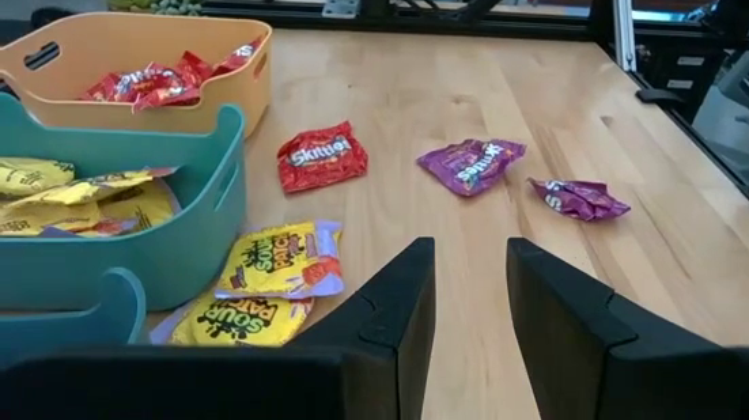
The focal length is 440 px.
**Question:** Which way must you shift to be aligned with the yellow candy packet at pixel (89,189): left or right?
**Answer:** Left.

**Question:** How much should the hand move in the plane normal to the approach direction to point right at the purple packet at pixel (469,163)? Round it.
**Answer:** 2cm right; 7cm down.

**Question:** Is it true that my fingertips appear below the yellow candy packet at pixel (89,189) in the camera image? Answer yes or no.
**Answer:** Yes.

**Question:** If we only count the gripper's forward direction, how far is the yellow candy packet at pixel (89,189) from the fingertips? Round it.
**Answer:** Roughly 16cm.

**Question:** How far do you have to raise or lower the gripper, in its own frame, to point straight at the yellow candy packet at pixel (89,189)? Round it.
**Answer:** 4cm down.

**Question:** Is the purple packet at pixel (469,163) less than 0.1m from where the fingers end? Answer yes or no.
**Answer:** No.

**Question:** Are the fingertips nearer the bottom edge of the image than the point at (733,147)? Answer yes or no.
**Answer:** Yes.

